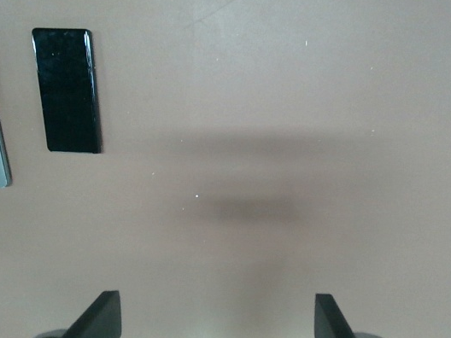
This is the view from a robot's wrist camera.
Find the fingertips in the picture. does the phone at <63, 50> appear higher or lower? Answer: higher
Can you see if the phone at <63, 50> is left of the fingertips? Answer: yes
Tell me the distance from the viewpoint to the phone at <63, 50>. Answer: 415 millimeters
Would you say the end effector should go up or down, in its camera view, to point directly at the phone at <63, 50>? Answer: up
